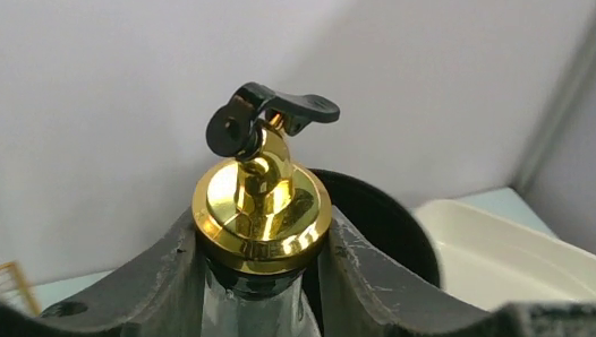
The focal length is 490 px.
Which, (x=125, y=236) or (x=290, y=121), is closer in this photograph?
(x=290, y=121)

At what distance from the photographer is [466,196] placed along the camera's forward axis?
937mm

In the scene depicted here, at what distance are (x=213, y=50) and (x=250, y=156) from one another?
0.485 meters

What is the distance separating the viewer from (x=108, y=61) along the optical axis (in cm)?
52.0

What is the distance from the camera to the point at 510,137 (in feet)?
2.898

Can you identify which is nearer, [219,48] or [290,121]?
[290,121]

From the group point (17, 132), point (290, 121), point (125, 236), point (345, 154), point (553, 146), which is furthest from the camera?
point (553, 146)

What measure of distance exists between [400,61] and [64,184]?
474 mm

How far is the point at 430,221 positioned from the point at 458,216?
0.048m

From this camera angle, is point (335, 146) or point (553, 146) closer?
point (335, 146)

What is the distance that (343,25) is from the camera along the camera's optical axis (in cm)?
60.1

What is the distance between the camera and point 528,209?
0.921 meters

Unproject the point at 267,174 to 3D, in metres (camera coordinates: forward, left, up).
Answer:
(0.109, 0.007, -0.001)

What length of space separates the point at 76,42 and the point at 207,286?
0.449 metres

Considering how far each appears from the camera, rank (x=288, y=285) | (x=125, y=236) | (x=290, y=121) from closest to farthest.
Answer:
(x=290, y=121) → (x=288, y=285) → (x=125, y=236)

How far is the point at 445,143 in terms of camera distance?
2.714ft

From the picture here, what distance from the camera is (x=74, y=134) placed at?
564mm

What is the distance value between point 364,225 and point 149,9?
326mm

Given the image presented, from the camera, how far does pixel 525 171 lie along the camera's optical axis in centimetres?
94.2

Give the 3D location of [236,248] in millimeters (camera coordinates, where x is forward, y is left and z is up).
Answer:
(112, 14, -18)

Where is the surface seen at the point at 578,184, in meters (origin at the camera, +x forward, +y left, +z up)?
(0.861, -0.481, -0.028)

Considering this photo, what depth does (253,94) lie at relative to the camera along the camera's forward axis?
0.309ft

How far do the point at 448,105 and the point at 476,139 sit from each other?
0.397ft
